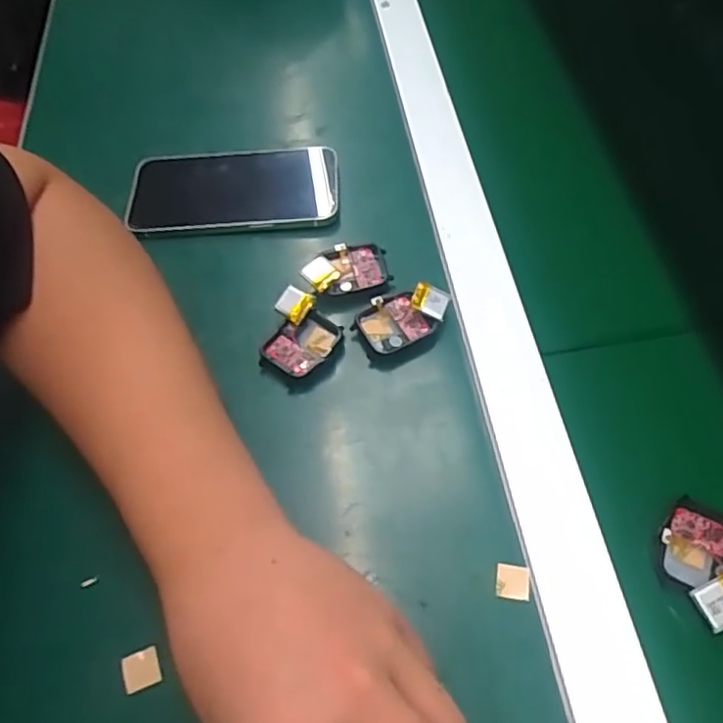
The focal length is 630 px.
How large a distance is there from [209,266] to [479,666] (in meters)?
0.28

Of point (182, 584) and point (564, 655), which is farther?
point (564, 655)

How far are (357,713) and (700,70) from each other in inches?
56.51

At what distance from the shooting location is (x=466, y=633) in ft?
0.98

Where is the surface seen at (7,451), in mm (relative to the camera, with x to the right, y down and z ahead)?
(-182, 46, 333)

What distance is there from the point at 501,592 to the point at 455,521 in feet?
0.13

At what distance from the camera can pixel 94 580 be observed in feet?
1.06

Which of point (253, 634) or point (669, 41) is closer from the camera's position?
point (253, 634)

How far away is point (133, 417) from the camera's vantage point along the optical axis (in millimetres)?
295

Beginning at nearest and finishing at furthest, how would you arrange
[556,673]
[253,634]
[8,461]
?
[253,634] < [556,673] < [8,461]

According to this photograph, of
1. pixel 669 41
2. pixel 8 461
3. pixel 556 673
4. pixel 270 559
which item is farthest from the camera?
pixel 669 41

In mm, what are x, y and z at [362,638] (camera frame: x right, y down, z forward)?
(1, 102, 240)

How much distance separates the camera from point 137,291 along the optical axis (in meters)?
0.34

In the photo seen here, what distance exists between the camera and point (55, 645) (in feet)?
1.00

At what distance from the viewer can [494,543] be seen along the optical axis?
320 millimetres

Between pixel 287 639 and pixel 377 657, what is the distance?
0.03m

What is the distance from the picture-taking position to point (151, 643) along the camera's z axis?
1.011 feet

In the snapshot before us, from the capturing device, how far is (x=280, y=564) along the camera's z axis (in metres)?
0.26

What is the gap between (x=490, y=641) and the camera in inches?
11.74

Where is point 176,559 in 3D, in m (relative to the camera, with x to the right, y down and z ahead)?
(-0.074, 0.078, 0.260)

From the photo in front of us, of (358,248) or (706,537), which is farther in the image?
(358,248)

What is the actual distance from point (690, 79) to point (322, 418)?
1.29m

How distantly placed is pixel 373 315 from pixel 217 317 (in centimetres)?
10.0
